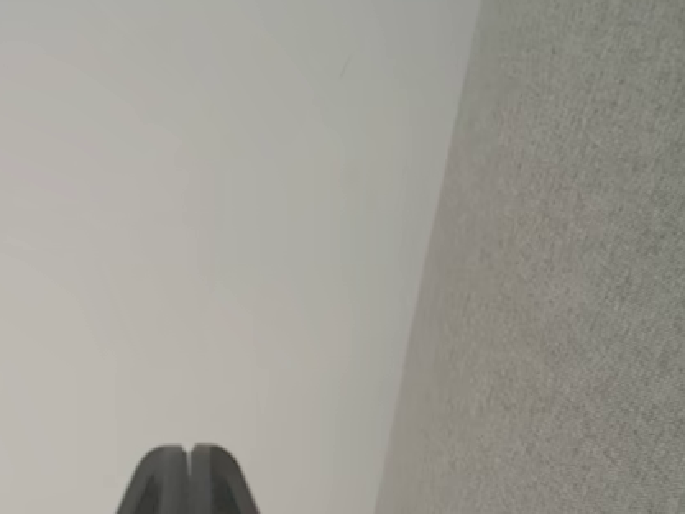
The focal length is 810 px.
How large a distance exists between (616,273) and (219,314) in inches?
14.90

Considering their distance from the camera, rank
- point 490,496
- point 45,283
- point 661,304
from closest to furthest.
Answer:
point 661,304, point 490,496, point 45,283

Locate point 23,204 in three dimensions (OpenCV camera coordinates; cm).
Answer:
(-21.6, -3.7, 53.0)

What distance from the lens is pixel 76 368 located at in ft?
1.87

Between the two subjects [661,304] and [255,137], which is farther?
[255,137]

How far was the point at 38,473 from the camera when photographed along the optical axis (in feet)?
1.92

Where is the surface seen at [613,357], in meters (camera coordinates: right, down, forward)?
(0.073, 0.028, 0.241)

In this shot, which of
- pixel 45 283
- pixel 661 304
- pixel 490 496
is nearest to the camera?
pixel 661 304

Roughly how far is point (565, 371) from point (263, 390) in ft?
1.23

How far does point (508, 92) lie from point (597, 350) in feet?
0.39

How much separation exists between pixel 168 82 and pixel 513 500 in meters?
0.36

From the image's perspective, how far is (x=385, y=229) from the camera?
0.61 m

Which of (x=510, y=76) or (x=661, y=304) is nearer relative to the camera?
(x=661, y=304)

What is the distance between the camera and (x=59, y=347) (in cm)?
55.9

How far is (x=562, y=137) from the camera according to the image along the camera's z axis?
0.923 ft

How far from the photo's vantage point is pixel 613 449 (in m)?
0.24

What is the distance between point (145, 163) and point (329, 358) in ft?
0.66

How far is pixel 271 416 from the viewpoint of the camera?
2.031 ft

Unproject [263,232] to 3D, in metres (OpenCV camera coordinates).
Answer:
(-0.056, -0.017, 0.574)

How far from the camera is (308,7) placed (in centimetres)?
55.1

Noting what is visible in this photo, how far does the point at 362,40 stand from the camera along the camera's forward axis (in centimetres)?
56.9

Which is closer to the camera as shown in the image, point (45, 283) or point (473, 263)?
point (473, 263)

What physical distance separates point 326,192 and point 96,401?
0.749 feet
